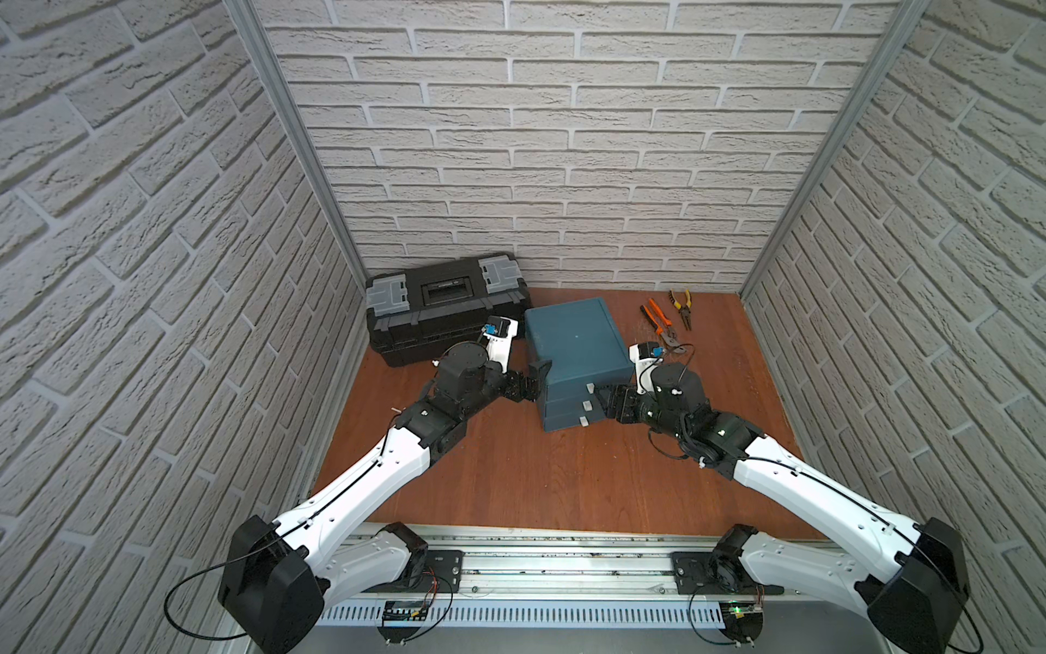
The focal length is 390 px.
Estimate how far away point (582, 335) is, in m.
0.844
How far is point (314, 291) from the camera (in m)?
0.975
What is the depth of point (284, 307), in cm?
85.7
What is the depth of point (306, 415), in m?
0.949
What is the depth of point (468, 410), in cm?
61.0
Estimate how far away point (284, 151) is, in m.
0.853
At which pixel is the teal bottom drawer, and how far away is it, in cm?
(581, 418), 92.3 cm
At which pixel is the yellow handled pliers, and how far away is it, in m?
(684, 309), 1.188 m
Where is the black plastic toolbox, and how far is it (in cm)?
(423, 315), 94.2 cm
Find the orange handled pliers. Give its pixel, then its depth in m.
(670, 338), 1.117 m
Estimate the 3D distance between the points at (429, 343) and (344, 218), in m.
0.422
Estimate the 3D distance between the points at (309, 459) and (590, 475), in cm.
67.1
